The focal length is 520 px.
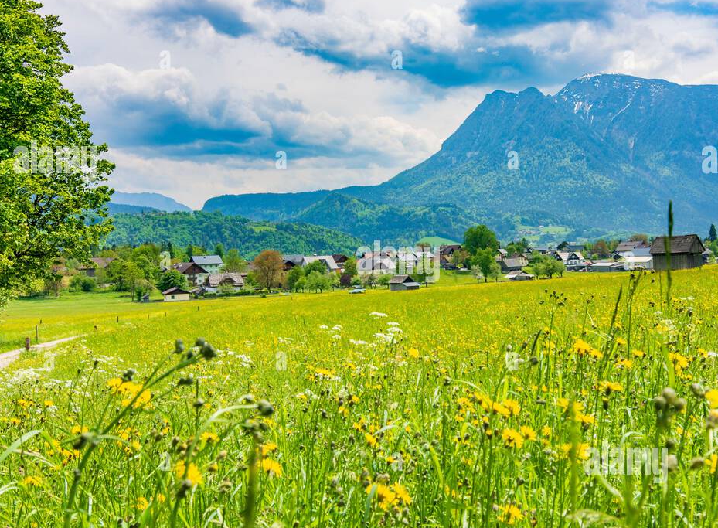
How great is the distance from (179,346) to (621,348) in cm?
455

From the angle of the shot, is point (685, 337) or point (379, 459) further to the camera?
point (685, 337)

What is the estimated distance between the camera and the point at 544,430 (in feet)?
9.79

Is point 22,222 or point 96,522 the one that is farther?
point 22,222

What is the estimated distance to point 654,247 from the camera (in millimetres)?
37567

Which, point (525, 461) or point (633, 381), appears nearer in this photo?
point (525, 461)

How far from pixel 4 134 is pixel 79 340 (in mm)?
8511

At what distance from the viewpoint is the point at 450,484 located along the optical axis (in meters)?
2.72

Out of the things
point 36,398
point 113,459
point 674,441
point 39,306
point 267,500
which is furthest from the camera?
point 39,306

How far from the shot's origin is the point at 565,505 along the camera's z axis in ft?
7.64

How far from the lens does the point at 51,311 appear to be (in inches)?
2355

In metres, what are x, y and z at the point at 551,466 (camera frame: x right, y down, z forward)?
(0.91, 0.96, 2.33)

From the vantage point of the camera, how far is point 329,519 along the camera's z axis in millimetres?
2562

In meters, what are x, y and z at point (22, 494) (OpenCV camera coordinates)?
(-1.88, 1.30, 2.99)

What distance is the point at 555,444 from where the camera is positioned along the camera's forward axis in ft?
10.1

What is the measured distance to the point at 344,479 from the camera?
2619 millimetres

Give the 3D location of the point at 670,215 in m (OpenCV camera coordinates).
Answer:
(1.35, -0.21, 2.17)

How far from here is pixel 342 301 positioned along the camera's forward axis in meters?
39.2

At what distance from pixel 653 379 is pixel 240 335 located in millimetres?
16982

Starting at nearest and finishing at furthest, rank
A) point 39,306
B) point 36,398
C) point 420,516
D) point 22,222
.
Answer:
point 420,516 → point 36,398 → point 22,222 → point 39,306

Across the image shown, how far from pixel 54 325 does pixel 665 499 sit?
44.5m

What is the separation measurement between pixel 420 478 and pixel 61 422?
4164 millimetres

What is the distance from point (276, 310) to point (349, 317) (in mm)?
10906
